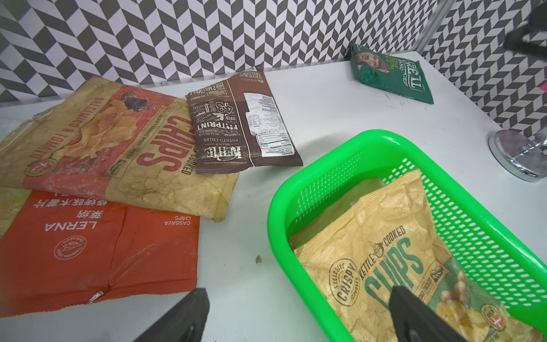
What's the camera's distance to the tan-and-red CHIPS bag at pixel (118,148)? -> roughly 263 millimeters
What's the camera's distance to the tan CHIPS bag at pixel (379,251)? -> roughly 253 millimeters
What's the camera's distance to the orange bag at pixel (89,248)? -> roughly 213 millimeters
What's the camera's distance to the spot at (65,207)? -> roughly 228 millimeters
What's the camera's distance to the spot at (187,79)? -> roughly 407 millimeters
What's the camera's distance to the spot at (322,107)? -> roughly 446 millimeters
